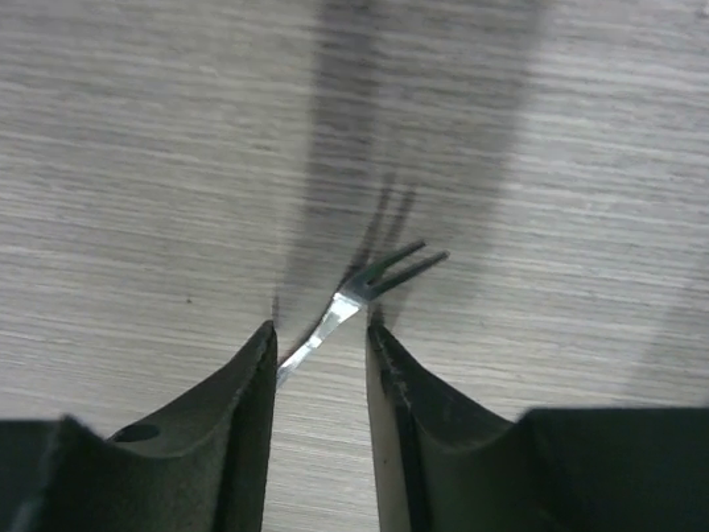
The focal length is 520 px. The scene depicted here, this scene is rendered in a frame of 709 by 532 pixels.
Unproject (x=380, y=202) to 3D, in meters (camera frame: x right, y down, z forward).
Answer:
(0.006, -0.014, 0.119)

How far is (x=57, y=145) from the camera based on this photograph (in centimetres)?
11.6

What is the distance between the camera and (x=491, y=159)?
0.109 metres

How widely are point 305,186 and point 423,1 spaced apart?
46 millimetres

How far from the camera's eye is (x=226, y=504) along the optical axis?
0.066 m

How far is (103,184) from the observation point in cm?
12.2

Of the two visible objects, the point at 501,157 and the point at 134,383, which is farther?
the point at 134,383

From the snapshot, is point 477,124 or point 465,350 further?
point 465,350

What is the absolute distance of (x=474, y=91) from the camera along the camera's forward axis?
0.100 meters

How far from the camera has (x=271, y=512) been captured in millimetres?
240

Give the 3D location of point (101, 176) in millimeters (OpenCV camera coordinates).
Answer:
(-60, -21, 121)

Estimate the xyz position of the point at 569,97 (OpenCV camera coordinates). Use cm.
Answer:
(4.1, -3.2, 9.9)

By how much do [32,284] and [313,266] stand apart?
0.282 feet

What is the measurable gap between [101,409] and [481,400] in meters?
0.140

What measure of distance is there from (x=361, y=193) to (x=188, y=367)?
9.1 cm

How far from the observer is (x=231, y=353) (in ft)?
0.531

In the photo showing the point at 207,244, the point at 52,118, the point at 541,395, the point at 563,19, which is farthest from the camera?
the point at 541,395

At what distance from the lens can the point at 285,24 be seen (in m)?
0.095

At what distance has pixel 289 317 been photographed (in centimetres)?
14.8

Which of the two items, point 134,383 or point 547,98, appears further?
point 134,383

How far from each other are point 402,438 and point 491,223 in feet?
0.204

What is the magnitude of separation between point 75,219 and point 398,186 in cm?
8.3

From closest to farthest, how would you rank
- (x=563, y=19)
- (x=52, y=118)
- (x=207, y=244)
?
(x=563, y=19) → (x=52, y=118) → (x=207, y=244)
